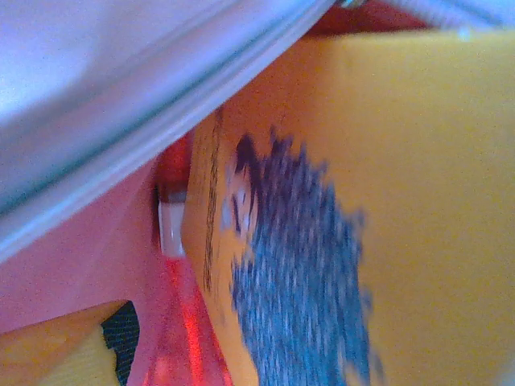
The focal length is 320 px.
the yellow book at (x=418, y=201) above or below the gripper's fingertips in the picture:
Above.
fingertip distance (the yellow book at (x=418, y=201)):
5.5cm.
